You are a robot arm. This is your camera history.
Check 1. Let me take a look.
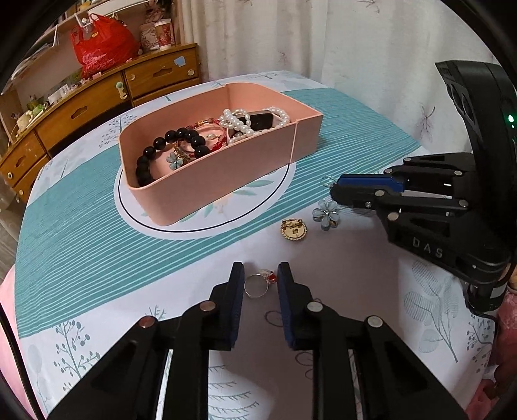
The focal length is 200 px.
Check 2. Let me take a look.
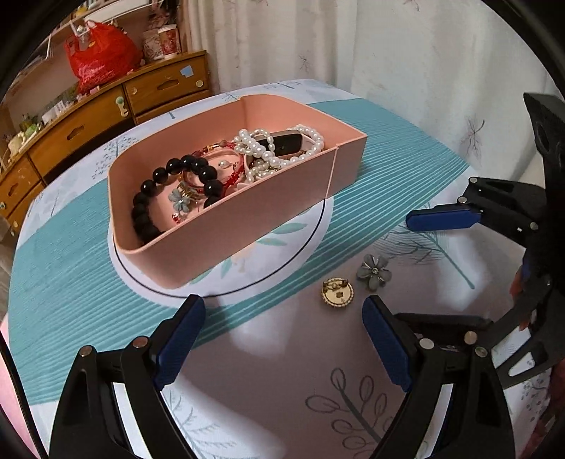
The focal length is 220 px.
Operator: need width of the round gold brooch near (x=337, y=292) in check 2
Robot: 19 millimetres
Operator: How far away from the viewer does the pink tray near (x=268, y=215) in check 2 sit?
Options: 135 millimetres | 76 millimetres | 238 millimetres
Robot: 135 millimetres
